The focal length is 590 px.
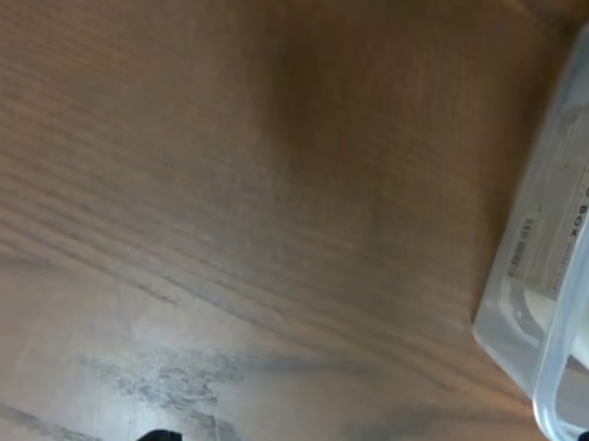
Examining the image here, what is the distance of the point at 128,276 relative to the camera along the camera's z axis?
267 millimetres

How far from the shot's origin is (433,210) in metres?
0.273

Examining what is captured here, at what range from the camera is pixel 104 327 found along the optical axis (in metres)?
0.267

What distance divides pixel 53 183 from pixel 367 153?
13.4 cm

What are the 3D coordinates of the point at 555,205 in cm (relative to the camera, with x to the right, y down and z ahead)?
(10.7, -0.7, 23.4)

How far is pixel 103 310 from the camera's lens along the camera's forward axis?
26.7cm

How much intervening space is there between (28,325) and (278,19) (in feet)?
0.557

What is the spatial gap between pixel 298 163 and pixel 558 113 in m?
0.123

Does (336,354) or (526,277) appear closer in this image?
(526,277)

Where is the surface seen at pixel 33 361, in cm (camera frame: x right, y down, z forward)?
(-11.1, 6.1, 26.7)

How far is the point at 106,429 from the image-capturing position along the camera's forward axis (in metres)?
0.270

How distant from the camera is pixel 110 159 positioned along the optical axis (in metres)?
0.264

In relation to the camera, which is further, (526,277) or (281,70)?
(281,70)

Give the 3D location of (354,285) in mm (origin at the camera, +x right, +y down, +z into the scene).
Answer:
(28, 30, 273)

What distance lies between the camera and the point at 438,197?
0.894 feet

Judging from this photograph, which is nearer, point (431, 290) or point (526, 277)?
point (526, 277)

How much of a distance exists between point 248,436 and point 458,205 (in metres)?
0.146

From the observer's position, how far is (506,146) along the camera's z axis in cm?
27.3

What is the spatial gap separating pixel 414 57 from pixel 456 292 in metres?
0.111

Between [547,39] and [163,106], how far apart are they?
178 millimetres

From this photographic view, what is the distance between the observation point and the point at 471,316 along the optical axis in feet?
0.910
